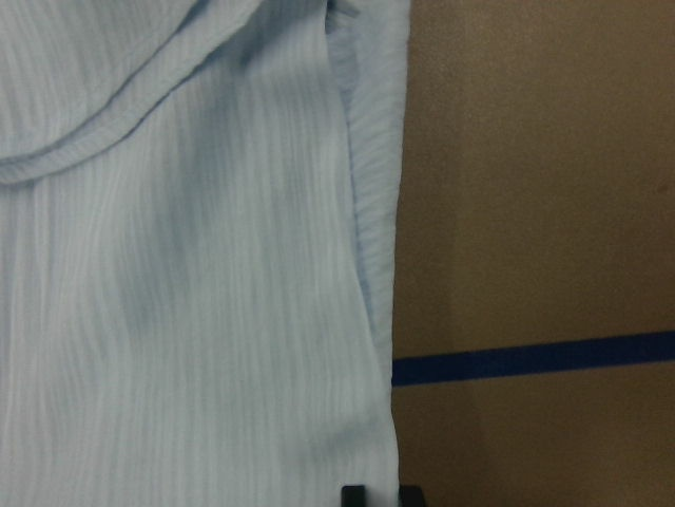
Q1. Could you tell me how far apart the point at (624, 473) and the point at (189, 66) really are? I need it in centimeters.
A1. Around 21.2 cm, point to point.

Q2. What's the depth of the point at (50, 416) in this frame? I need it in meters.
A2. 0.190 m, roughly.

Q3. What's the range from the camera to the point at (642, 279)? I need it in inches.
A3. About 6.4 in.

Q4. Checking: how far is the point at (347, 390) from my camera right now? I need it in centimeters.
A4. It's 16.3 cm away.

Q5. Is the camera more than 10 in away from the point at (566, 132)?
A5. No

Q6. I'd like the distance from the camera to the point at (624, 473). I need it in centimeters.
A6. 16.2 cm from the camera.

